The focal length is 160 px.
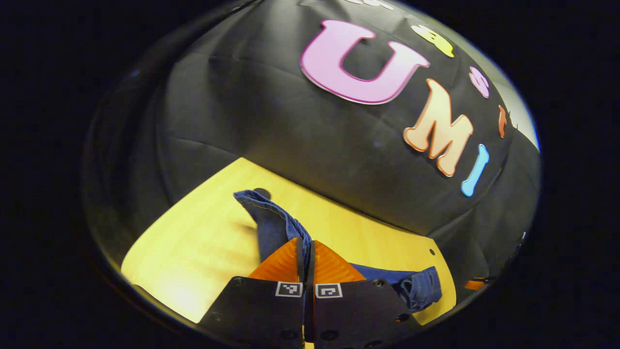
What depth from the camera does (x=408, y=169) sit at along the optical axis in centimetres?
41.1

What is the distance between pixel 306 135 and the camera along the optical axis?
42.0 centimetres

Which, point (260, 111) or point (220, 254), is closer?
point (220, 254)

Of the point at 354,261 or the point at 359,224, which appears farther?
the point at 359,224

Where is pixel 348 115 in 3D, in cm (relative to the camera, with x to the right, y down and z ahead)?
(10.0, -18.3, 36.2)

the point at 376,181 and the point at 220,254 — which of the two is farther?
the point at 376,181

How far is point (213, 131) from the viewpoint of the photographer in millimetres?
444

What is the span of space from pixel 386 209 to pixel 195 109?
2.600 ft

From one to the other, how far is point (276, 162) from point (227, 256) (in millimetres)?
355

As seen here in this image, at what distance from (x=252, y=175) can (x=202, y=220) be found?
0.790 feet

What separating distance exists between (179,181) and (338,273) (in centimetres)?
68.8

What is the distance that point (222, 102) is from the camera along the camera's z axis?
39.0 cm

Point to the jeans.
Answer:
(271, 220)

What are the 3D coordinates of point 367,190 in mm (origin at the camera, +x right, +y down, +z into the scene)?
(187, 47, 478)

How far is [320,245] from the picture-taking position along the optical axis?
0.421 ft

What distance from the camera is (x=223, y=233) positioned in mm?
254

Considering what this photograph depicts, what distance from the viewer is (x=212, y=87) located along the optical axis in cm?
35.7

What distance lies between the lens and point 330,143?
0.42 m
